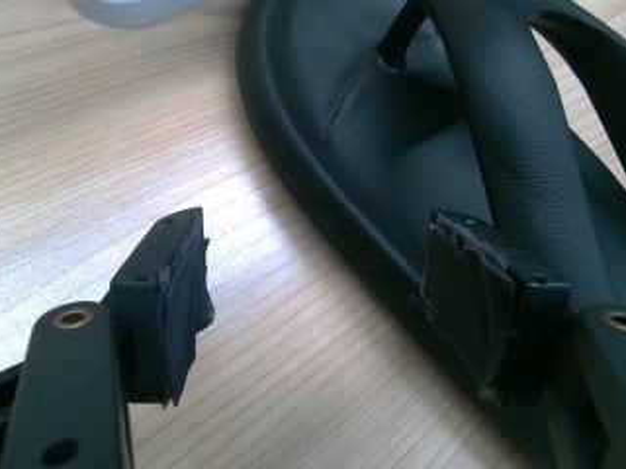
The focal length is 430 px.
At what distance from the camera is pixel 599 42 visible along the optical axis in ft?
0.517

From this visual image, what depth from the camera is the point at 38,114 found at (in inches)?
5.52

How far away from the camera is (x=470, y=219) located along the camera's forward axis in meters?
0.100

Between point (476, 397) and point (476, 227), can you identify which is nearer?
point (476, 227)

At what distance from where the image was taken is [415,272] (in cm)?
13.5

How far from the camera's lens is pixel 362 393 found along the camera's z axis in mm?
143

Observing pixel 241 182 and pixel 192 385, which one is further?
pixel 241 182

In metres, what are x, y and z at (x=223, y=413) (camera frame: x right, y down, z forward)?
(-0.027, 0.055, 0.127)

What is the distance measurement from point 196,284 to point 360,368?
75mm

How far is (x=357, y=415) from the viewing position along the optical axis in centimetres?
14.0

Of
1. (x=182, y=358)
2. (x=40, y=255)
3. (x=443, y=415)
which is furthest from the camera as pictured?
(x=443, y=415)

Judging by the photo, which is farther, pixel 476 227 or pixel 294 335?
pixel 294 335

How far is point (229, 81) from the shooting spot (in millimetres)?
168

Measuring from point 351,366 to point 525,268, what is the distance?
0.265 feet

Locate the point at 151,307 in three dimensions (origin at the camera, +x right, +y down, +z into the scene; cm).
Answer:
(-2.8, 1.3, 7.0)

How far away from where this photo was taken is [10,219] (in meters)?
0.126

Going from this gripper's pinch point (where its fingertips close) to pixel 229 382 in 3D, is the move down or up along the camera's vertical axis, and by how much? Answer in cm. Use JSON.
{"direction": "down", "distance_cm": 4.4}

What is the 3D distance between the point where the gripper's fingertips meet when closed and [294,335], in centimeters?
4.4

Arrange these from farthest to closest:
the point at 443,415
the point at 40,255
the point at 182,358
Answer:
the point at 443,415 > the point at 40,255 > the point at 182,358

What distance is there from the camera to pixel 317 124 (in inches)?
6.07

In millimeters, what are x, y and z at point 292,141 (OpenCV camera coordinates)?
(-7, -32, 144)

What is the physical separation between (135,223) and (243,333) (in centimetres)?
5.1

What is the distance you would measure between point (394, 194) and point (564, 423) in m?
0.095

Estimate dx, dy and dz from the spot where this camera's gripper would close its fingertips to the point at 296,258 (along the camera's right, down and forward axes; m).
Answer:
(-0.006, 0.007, 0.039)

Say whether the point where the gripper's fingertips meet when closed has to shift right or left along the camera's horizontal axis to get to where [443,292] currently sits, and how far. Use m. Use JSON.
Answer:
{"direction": "right", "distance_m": 0.030}

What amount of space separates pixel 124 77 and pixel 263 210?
0.074 m

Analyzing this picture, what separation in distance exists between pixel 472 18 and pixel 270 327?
0.378ft
